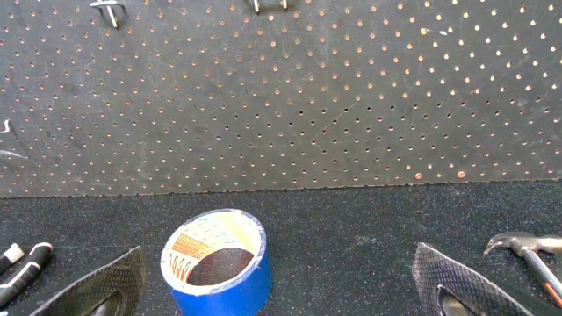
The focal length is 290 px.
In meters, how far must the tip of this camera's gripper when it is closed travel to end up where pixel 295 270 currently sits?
0.19

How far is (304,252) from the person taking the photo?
0.29m

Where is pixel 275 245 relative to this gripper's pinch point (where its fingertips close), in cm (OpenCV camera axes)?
(-0.5, 5.9, 20.4)

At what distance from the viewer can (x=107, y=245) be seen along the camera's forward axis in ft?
1.06

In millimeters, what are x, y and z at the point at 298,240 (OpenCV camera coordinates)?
(20, 84, 306)

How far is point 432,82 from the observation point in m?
0.31

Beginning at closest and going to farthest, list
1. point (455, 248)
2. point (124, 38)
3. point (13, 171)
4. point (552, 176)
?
point (455, 248), point (124, 38), point (552, 176), point (13, 171)

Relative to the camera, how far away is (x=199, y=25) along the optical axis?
0.30m

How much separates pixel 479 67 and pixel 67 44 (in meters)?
0.45

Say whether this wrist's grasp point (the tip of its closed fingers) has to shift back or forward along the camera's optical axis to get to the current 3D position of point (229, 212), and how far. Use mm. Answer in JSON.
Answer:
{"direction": "forward", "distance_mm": 162}

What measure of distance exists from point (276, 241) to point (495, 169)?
0.28m

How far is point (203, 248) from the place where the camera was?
0.909ft

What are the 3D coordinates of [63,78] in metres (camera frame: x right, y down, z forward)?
(-0.257, -0.098, 0.339)

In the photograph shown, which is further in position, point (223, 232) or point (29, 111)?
point (29, 111)

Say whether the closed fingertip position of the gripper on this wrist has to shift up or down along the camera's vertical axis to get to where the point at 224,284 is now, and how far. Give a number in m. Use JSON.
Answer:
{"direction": "down", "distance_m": 0.058}

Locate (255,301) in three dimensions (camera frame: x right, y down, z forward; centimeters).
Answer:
(-1.9, 11.4, 23.1)

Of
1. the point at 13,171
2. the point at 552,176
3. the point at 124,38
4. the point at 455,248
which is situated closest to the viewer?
the point at 455,248

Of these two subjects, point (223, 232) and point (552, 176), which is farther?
point (552, 176)

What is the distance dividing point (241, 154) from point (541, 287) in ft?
1.04

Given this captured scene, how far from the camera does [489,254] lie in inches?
10.59

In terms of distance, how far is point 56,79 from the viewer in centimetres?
34.0

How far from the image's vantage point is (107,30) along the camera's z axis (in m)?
0.31

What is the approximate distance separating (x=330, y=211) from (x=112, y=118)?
292 mm

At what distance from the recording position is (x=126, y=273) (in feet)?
0.28

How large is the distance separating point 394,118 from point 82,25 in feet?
1.18

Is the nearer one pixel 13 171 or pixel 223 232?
pixel 223 232

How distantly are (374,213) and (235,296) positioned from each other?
19.0 cm
